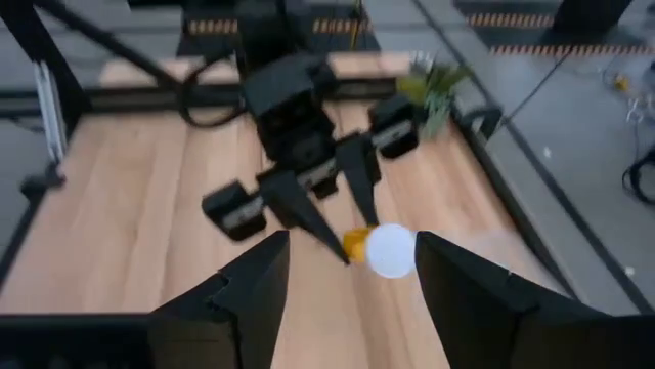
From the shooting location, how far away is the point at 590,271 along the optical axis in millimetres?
1458

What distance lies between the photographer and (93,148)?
575 millimetres

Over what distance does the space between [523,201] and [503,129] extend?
5.716ft

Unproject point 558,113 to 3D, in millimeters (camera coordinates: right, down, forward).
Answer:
(1550, -490, 2206)

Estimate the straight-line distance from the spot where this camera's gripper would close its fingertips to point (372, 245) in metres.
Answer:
0.050

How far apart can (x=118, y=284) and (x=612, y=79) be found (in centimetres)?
336.2

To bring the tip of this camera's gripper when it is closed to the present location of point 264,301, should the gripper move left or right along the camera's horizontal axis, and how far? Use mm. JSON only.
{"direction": "left", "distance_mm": 25}

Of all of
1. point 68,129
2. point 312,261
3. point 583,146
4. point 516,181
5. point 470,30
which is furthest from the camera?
point 470,30

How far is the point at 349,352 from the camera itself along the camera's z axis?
1.296 ft

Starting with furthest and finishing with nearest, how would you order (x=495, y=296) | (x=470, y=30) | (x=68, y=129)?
(x=470, y=30) > (x=68, y=129) > (x=495, y=296)

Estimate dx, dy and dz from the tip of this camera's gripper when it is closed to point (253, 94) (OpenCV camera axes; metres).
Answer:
(-0.060, -0.080, 0.114)

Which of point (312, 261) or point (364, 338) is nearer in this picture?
point (364, 338)

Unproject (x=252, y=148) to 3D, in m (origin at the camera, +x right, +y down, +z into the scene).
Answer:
(-0.133, -0.069, 0.599)

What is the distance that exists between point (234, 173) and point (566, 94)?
266.9cm

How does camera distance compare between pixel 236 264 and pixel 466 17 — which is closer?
pixel 236 264

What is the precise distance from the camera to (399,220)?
1.707ft

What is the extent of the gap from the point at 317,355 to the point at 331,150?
26.3 centimetres

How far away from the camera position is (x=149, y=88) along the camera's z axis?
0.660 metres

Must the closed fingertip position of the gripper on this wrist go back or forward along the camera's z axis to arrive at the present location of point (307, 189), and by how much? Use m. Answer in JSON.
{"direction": "forward", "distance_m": 0.163}

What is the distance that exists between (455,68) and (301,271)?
44.9 centimetres

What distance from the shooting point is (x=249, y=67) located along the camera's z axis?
27.8 centimetres

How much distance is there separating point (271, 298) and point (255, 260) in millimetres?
10

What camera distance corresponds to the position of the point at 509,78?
2.427 m

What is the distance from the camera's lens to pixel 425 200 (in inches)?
21.60

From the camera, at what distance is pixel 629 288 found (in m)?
1.419

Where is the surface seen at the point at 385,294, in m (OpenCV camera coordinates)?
(0.078, 0.144, 0.443)

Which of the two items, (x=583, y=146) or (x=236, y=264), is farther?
(x=583, y=146)
